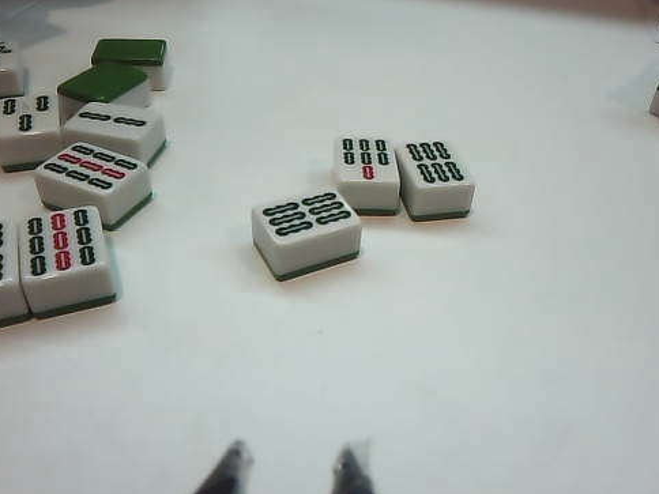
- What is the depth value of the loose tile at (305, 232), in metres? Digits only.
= 0.278
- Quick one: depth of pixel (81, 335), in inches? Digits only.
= 10.2
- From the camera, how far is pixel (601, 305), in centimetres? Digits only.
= 28.0
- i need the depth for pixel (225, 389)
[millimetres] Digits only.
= 239
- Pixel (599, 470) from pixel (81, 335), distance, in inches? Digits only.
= 8.1
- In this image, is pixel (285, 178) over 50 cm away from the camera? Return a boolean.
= false
